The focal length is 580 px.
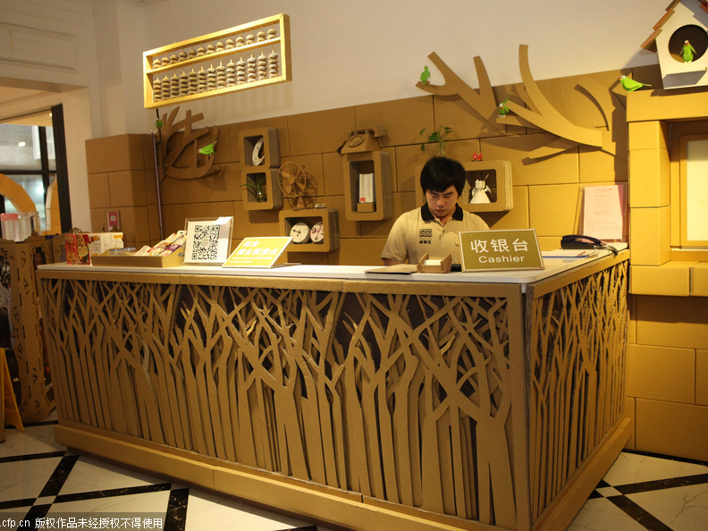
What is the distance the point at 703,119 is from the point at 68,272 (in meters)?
3.64

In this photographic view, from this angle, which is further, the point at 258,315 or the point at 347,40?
the point at 347,40

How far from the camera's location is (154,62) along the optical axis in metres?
3.92

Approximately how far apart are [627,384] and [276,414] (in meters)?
2.06

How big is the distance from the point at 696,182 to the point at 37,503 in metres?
3.88

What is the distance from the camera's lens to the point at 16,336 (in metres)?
4.13

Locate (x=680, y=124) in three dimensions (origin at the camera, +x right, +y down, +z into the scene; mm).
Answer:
(1781, -767, 3188)

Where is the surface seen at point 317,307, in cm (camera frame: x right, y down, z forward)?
(-15, 18, 246)

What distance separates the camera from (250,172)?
4557 mm

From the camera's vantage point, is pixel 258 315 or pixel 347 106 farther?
pixel 347 106

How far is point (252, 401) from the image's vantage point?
107 inches

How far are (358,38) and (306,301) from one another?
8.20ft

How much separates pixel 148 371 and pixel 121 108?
9.77 ft

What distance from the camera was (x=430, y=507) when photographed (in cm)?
229

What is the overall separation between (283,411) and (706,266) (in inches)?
88.6

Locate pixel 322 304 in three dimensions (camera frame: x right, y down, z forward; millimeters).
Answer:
(-134, 164, 2444)

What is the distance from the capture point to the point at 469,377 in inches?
83.9

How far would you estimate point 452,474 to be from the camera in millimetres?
2220

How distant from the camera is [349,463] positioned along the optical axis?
248 cm

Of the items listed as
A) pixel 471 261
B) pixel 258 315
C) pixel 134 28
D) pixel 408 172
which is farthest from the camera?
pixel 134 28

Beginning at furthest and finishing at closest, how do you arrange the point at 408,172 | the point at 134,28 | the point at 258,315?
the point at 134,28 → the point at 408,172 → the point at 258,315

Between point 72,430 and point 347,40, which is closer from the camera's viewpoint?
point 72,430

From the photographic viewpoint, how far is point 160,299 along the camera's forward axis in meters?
2.98
